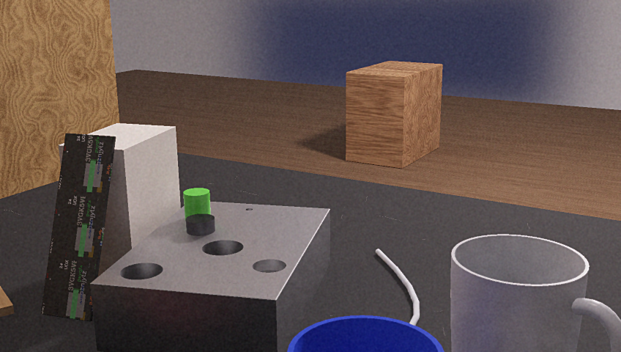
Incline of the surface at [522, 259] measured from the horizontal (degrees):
88
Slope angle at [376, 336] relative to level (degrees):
81
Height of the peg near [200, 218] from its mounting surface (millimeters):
11
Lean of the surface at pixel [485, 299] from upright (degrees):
1
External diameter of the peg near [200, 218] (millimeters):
24
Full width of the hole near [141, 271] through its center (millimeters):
32
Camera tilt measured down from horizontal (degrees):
16
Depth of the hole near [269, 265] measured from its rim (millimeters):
9
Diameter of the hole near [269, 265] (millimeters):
26
